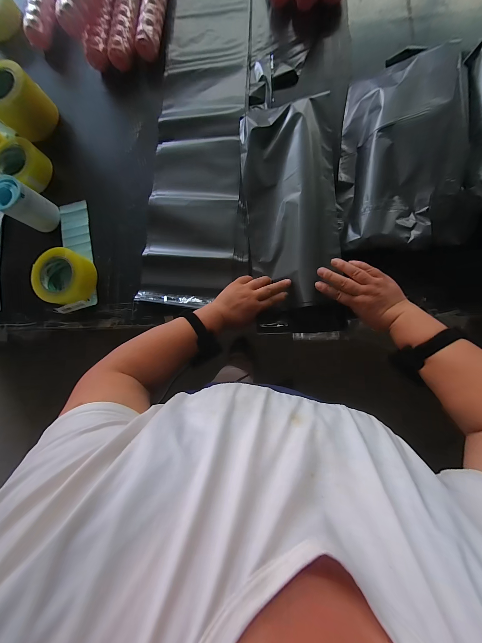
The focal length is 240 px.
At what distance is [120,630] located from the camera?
11.2cm

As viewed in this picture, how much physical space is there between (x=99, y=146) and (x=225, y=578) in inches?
32.88

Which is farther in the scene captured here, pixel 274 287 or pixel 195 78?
pixel 195 78

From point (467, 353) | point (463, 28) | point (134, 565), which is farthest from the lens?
point (463, 28)

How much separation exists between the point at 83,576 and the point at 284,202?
22.00 inches

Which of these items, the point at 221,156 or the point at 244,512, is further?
the point at 221,156

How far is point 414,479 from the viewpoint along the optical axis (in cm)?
20.8

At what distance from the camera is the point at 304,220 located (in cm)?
47.4

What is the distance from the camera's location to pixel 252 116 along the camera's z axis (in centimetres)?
53.6

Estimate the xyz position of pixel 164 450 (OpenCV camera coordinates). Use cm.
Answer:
(-6.0, 10.2, 18.9)

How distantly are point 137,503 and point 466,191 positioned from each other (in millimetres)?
677

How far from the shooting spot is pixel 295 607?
13.2cm

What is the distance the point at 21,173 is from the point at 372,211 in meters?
0.82

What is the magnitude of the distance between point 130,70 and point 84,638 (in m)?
0.95

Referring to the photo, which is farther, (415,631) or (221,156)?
(221,156)

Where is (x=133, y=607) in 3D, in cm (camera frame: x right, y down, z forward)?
(-5.3, 14.1, 11.8)

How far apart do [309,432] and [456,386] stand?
0.782 ft

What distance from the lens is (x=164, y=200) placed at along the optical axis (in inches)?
22.18

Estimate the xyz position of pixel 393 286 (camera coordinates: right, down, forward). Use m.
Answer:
(0.261, -0.059, 0.406)

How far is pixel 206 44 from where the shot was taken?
599 mm

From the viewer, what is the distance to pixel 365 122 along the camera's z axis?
49.3 centimetres

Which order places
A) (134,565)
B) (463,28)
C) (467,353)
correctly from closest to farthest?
1. (134,565)
2. (467,353)
3. (463,28)

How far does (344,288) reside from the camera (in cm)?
41.9
